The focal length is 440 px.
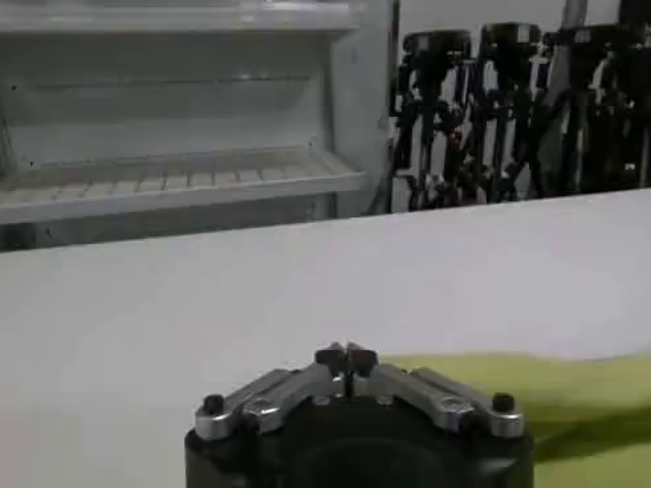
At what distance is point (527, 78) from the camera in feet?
4.23

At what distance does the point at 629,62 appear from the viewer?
1288 millimetres

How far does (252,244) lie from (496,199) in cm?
98.8

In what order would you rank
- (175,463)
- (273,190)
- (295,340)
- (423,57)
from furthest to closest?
(423,57)
(273,190)
(295,340)
(175,463)

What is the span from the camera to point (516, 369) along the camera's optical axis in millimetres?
296

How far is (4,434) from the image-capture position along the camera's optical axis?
25.7 centimetres

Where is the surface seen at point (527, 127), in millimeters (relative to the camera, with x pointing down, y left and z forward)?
(-372, -647, 1415)

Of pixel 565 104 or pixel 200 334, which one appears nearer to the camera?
pixel 200 334

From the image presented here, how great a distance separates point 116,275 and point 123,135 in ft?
2.97

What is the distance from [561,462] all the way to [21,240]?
1378mm

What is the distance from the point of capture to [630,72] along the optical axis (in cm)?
132.3

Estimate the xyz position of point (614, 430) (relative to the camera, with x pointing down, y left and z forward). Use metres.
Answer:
(0.110, -0.171, 0.258)

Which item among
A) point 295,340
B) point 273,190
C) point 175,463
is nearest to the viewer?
point 175,463

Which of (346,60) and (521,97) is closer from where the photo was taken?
(346,60)

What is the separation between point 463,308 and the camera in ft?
1.27

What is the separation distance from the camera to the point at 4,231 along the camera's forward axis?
1.15 metres

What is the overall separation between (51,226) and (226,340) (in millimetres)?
1125

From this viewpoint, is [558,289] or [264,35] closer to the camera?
[558,289]

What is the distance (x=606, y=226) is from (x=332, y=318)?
0.42 meters

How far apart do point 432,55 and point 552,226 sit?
0.74m

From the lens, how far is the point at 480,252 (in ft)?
1.62

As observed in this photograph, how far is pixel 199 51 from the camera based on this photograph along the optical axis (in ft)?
3.91

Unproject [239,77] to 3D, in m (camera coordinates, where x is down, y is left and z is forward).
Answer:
(-0.473, 0.246, 1.244)
